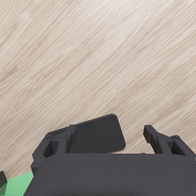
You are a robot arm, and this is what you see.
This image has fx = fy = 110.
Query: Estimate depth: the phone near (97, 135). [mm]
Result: 232
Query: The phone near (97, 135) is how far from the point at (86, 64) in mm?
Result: 144
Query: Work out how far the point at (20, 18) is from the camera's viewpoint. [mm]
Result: 228
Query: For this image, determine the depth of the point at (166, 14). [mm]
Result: 200
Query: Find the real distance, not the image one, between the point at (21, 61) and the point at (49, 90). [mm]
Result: 80
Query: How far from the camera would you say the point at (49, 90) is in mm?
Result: 239
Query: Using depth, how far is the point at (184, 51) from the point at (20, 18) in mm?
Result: 316
